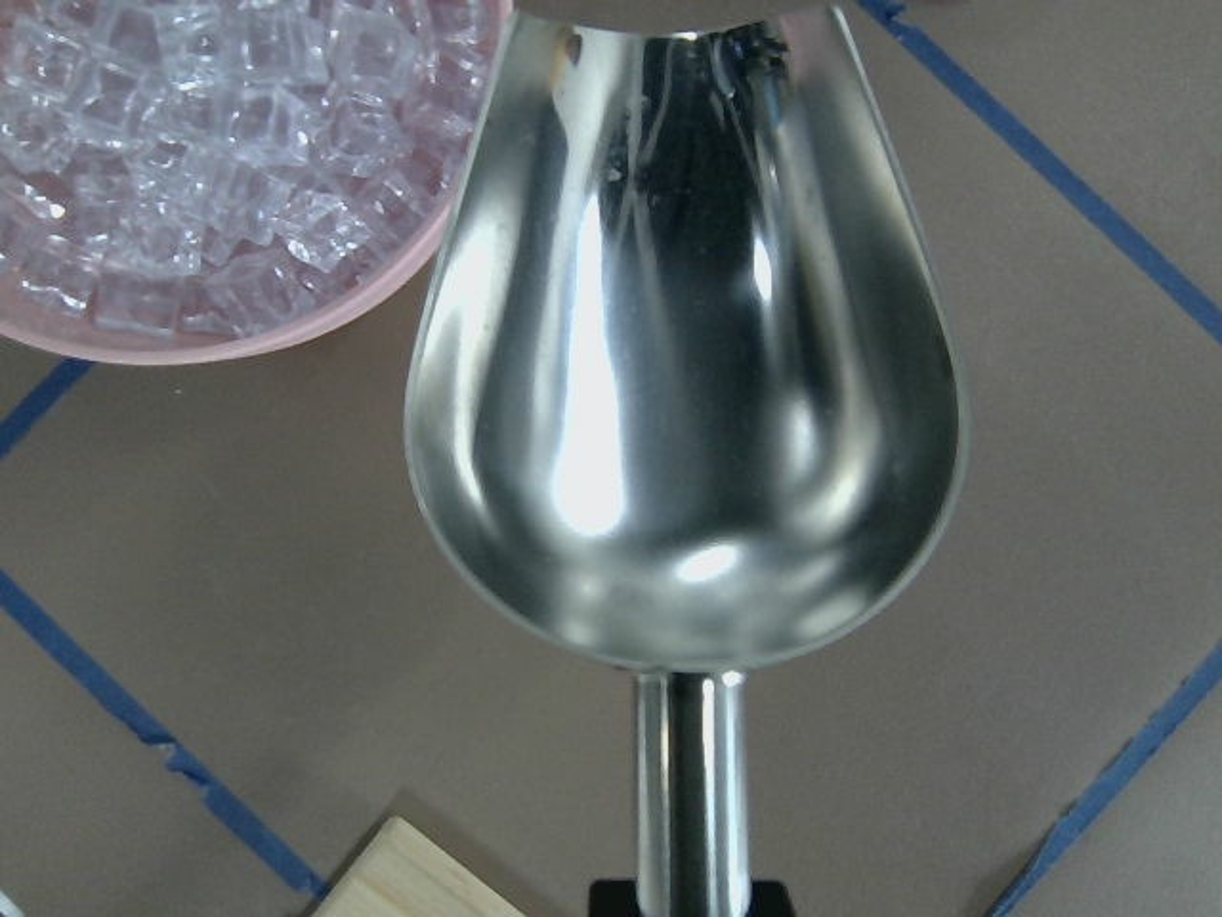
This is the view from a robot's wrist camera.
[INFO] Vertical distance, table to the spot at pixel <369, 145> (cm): 5.7
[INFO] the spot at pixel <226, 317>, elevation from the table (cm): 5.8
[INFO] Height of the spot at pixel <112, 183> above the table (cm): 6.2
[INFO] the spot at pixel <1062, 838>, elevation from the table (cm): 0.0
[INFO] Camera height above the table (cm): 35.5
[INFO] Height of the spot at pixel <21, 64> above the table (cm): 7.1
